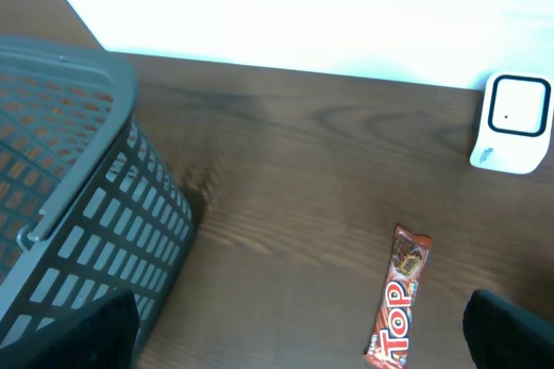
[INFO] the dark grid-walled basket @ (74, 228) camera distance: 28 cm
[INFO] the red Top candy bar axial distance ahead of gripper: 22 cm
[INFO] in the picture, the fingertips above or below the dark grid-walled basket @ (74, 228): Below
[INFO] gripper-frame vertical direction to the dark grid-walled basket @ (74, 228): Down
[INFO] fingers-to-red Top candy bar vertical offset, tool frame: 28 cm down
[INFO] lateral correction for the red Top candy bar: Right
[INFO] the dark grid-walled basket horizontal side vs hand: Left
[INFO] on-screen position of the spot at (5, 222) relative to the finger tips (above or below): Above
